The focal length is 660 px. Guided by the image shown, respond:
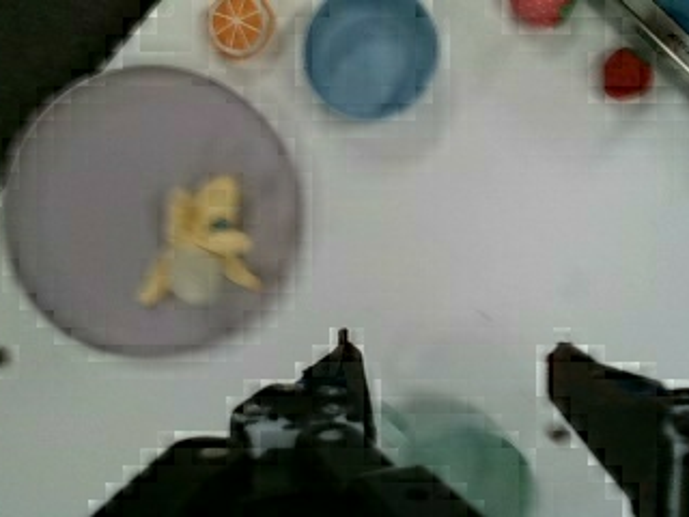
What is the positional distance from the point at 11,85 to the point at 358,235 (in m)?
1.068

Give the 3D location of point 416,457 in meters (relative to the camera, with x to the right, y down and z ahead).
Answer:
(0.063, 0.173, 0.581)

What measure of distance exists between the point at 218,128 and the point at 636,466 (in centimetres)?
49.8

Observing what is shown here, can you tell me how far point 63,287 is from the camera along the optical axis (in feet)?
1.884

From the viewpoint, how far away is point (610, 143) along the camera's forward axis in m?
0.597

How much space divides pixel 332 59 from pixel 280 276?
0.634 ft

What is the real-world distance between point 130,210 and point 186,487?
51.4 cm

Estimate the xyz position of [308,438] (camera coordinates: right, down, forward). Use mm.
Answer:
(-6, 30, 110)

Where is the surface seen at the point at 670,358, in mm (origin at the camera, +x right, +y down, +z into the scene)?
(286, 88, 592)

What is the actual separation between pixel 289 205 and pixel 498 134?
0.196 metres

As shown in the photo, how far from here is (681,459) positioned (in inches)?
4.70

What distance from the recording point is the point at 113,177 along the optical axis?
0.573 m

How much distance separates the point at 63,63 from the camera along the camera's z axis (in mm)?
1343

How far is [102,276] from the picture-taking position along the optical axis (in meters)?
0.576

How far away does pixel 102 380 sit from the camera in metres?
0.578

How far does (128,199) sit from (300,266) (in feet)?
0.527

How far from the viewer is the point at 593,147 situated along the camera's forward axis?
1.959 ft

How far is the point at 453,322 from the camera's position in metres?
0.590
